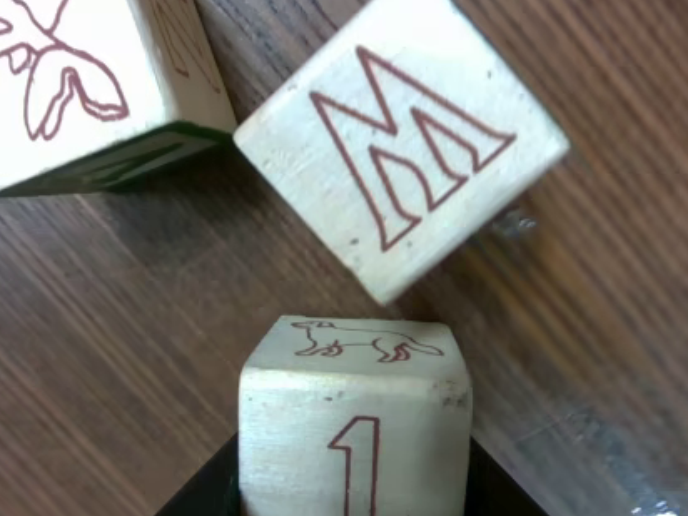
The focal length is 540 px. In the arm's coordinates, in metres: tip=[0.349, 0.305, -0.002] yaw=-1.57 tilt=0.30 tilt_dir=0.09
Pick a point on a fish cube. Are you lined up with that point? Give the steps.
Fish cube: pixel (44, 69)
Where the gripper would land: (352, 457)
Error right in the image ~ -0.038 m
Error up in the image ~ 0.061 m
Image right, in the arm's axes = (cos(yaw), sin(yaw)) = (cos(-1.57), sin(-1.57)) = (0.001, -1.000)
Image up, in the arm's axes = (-sin(yaw), cos(yaw)) = (1.000, 0.001)
Move = error right * image right + error up * image up = -0.038 * (0.001, -1.000) + 0.061 * (1.000, 0.001) = (0.061, 0.038) m
New position = tip + move = (0.349, 0.305) + (0.061, 0.038) = (0.410, 0.343) m
Length of the move = sqrt(0.061**2 + 0.038**2) = 0.072 m
Lined up (within 0.02 m)? 0.072 >= 0.02, so no
